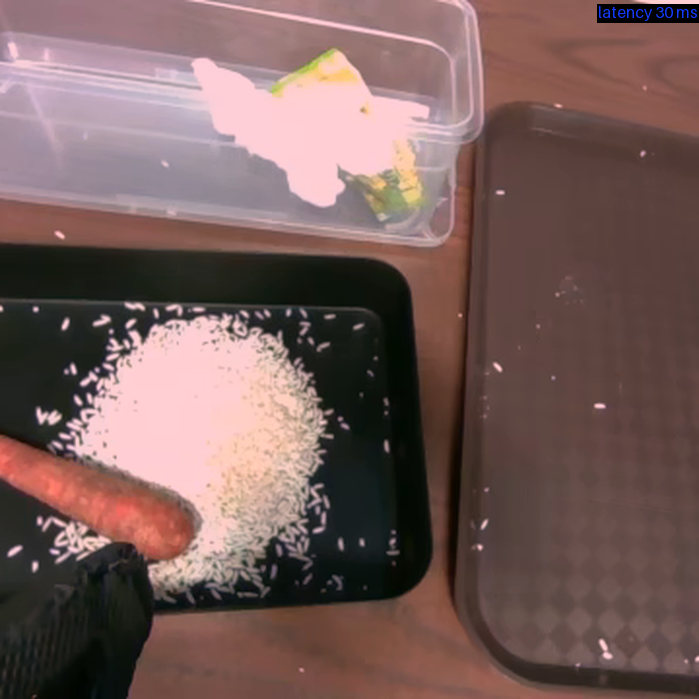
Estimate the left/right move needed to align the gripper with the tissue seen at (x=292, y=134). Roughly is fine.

Left: 76 millimeters

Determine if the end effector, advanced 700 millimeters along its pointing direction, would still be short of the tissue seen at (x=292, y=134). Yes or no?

No

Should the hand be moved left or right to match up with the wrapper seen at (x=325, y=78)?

Left

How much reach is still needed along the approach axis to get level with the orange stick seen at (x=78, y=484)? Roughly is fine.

164 millimeters

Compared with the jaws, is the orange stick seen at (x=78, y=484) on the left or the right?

Left

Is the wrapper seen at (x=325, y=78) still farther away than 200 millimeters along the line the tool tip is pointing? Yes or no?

Yes

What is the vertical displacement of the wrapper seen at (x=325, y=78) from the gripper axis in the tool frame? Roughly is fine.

Up: 50 millimeters

